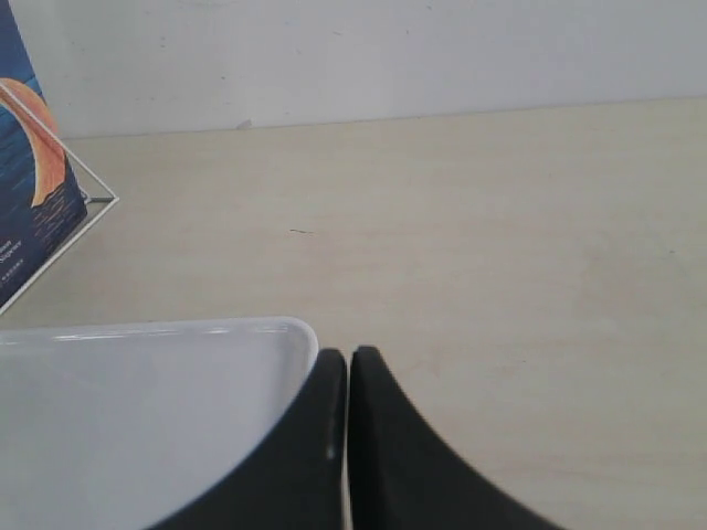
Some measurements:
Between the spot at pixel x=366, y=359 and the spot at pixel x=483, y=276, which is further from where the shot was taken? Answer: The spot at pixel x=483, y=276.
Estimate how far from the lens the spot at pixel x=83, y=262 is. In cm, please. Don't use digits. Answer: Forty-eight centimetres.
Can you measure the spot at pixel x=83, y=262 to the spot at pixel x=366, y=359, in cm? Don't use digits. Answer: Forty-four centimetres.
